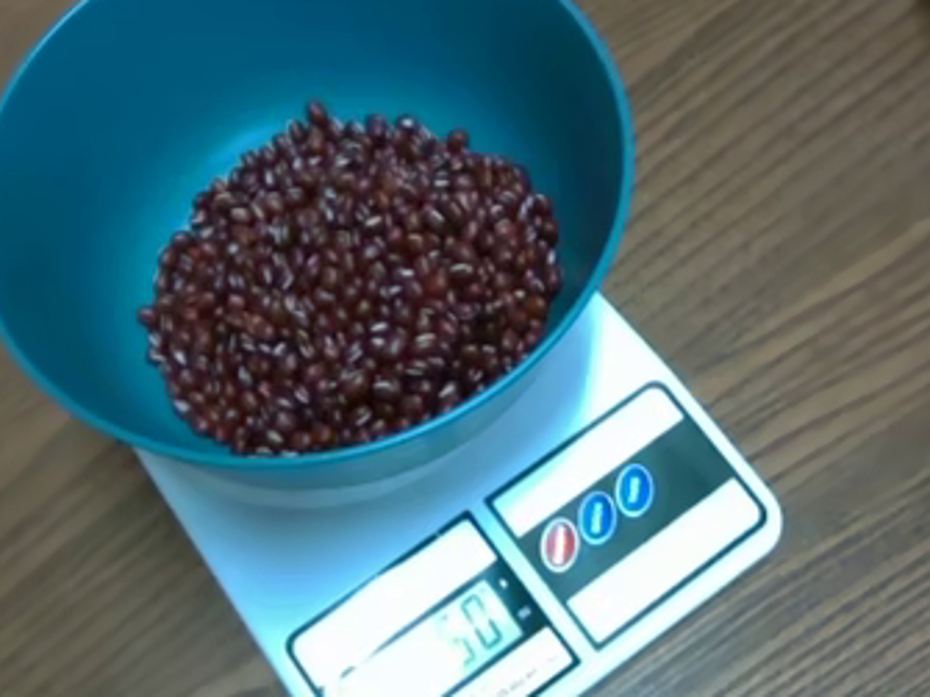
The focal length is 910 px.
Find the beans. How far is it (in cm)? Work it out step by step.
Pixel: (356, 281)
Opposite edges: (178, 414), (510, 162)
Span in pixels = sqrt((510 - 178)**2 + (414 - 162)**2) = 417 px
Physical span ~ 12.6 cm
Depth = focal length * physical span / span in pixels = 910 * 12.6 / 417 = 27.5 cm
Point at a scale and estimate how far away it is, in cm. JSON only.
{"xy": [620, 504], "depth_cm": 27.3}
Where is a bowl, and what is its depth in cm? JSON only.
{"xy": [65, 143], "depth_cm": 25.5}
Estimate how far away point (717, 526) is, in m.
0.271
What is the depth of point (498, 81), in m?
0.270
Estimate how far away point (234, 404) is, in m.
0.262
